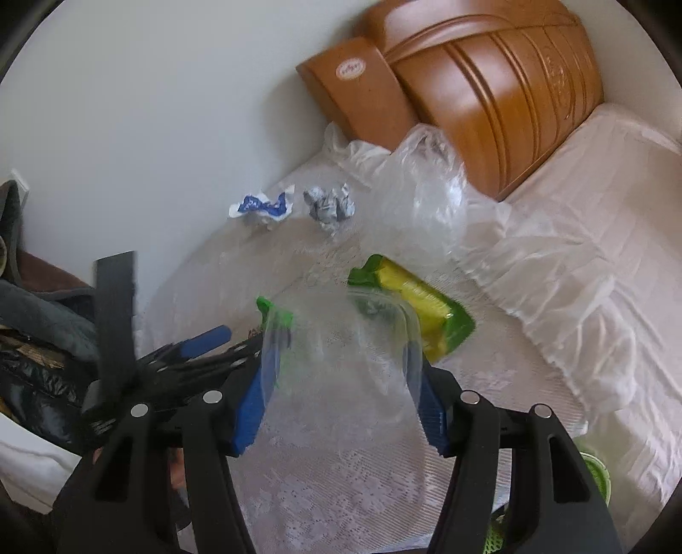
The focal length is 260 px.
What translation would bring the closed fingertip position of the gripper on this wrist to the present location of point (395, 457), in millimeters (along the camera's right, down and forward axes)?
(40, 96, 33)

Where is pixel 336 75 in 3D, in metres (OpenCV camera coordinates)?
(-0.006, -0.347, 0.345)

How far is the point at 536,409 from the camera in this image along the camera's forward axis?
0.062 metres

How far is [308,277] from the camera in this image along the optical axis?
0.310m

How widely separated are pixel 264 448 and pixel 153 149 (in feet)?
1.762

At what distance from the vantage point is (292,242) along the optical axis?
365mm

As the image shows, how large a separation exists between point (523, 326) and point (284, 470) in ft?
0.782

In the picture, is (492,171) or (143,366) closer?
(143,366)

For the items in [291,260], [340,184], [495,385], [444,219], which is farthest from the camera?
[340,184]

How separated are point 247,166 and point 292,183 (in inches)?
4.33

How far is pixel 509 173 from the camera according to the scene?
53.9 cm

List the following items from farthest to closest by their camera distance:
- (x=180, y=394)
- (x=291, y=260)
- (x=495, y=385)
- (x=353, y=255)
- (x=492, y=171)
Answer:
(x=492, y=171), (x=291, y=260), (x=353, y=255), (x=495, y=385), (x=180, y=394)

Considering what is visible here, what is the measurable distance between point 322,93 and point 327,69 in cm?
4.6

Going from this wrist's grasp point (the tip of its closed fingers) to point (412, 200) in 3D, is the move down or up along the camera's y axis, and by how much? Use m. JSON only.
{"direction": "up", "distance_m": 0.102}

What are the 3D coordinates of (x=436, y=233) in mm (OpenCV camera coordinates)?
(77, -38, 199)

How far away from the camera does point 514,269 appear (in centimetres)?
18.8

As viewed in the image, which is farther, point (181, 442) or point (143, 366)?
point (143, 366)

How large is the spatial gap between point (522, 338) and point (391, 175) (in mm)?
174

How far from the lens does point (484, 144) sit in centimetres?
45.8

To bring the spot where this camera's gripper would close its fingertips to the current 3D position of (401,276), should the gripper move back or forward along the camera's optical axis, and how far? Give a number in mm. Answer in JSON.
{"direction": "forward", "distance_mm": 84}

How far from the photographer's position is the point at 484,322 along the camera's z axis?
0.187 meters

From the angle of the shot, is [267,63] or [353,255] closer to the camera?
[353,255]

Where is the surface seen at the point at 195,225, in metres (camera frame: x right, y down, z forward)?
(-0.318, -0.121, 0.507)

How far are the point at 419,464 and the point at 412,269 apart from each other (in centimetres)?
16.4

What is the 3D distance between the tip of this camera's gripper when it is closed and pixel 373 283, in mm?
105

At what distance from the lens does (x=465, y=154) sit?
1.501ft

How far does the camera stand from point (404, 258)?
224mm
